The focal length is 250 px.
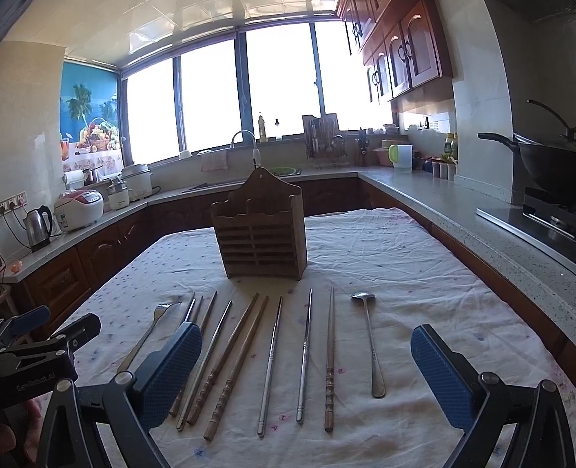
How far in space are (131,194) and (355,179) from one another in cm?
168.2

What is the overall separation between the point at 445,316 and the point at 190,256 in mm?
551

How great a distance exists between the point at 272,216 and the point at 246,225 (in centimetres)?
4.9

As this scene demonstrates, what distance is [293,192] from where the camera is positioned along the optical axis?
1.433ft

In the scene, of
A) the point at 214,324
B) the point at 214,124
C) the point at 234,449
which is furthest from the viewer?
the point at 214,124

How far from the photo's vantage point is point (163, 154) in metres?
2.202

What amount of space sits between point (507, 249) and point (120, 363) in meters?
0.593

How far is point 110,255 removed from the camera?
46.13 inches

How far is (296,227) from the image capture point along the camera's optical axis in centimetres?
40.4

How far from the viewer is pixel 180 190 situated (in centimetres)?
179.5

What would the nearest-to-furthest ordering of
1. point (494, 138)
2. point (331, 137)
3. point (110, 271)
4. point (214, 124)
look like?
1. point (494, 138)
2. point (110, 271)
3. point (331, 137)
4. point (214, 124)

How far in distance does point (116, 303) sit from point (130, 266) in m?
0.207

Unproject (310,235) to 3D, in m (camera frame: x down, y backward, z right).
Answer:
(0.003, -0.616, 0.054)

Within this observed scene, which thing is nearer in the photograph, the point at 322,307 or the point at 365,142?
the point at 322,307

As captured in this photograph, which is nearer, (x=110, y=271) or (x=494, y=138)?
(x=494, y=138)

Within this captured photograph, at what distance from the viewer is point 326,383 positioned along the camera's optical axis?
0.675ft

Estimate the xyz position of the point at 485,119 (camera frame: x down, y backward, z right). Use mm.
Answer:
(-405, -584, 649)

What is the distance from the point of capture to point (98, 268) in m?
1.065

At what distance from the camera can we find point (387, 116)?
75.59 inches

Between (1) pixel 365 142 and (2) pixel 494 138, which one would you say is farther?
(1) pixel 365 142

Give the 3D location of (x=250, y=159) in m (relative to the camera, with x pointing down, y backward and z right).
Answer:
(-0.604, -1.970, -0.306)

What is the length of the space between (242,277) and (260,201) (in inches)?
5.47

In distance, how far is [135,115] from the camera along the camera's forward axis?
2.069 metres
